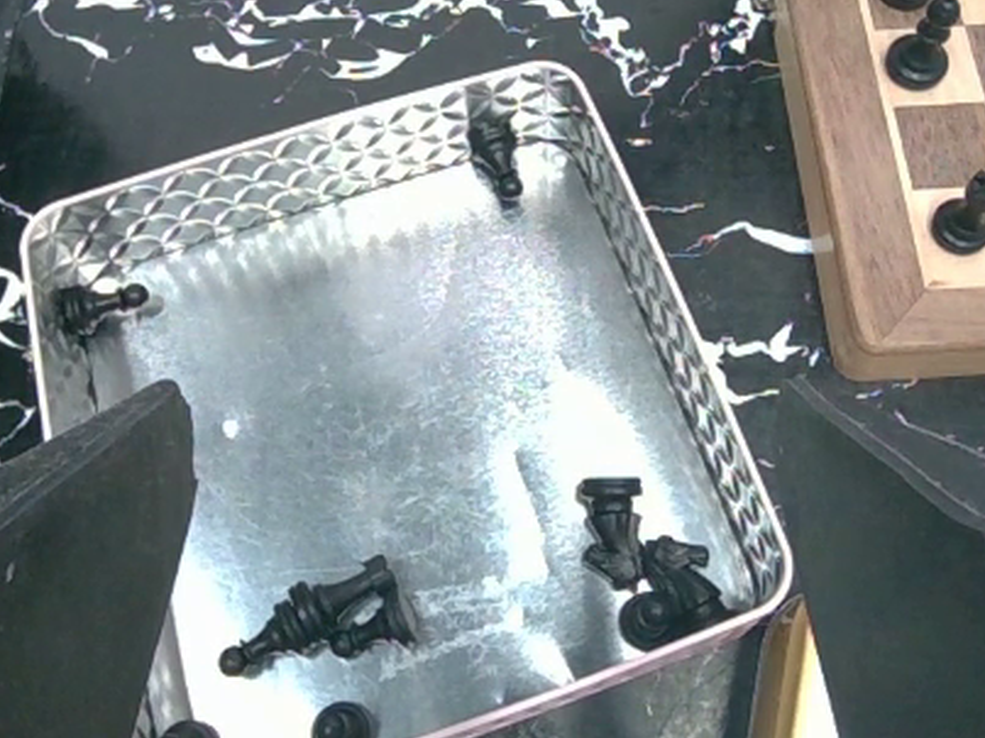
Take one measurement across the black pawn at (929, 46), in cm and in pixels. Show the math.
True size ≈ 2.8 cm
Opposite edges: (896, 82), (960, 15)
Size in pixels = √((960 − 896)² + (82 − 15)²) = 93 px
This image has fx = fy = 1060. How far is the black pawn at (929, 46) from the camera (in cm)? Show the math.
Distance from the camera = focal length × true size ÷ size in pixels = 1060 × 2.8 ÷ 93 = 31.9 cm
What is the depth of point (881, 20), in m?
0.354
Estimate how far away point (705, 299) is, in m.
0.339
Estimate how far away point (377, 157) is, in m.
0.342
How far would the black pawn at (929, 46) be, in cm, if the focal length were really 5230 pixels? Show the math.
Distance from the camera = focal length × true size ÷ size in pixels = 5230 × 2.8 ÷ 93 = 157.5 cm
